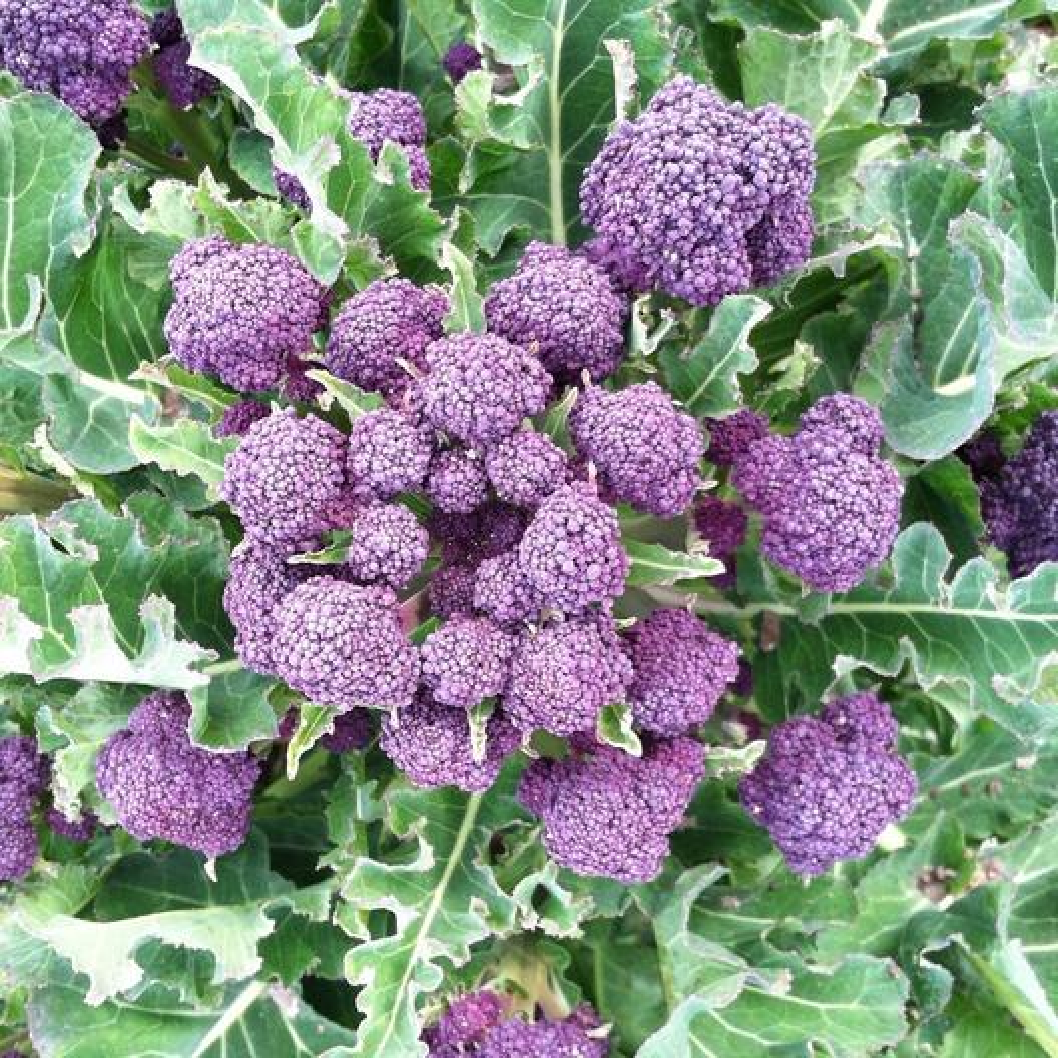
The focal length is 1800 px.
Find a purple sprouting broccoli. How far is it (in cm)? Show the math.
Pixel: (702, 195)
Endpoints: (584, 219), (812, 171)
Apparent span = √((812 − 584)² + (219 − 171)²) = 233 px
Actual span ≈ 5.5 cm
Distance from the camera = focal length × actual span ÷ apparent span = 1800 × 5.5 ÷ 233 = 42.5 cm
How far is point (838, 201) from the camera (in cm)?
48.5
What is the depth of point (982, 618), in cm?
46.3
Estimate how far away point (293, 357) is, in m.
0.433
